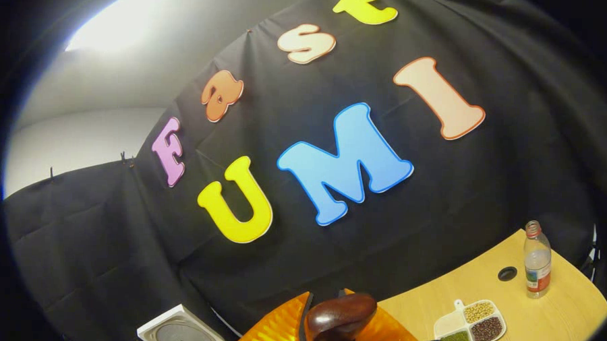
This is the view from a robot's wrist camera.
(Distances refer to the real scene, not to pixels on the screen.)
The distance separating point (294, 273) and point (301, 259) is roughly 76 mm.
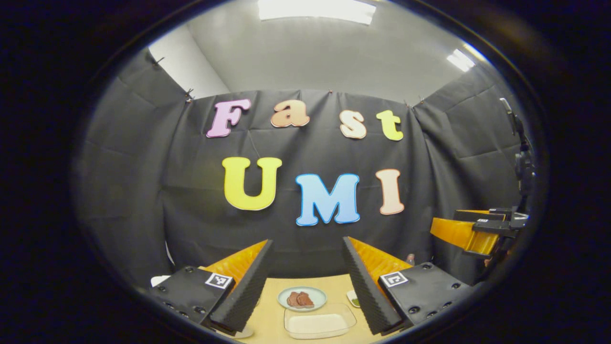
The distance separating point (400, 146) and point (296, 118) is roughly 704 mm.
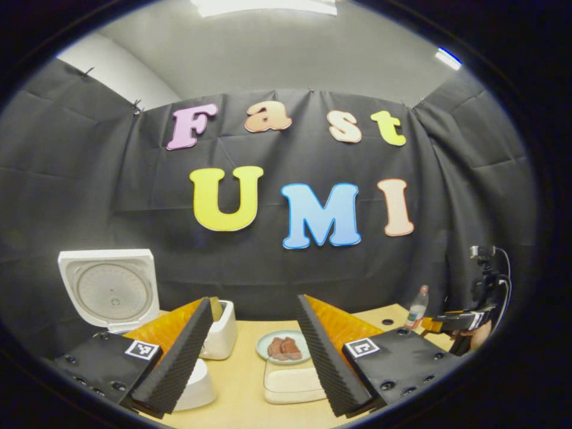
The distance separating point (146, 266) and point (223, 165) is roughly 663 mm.
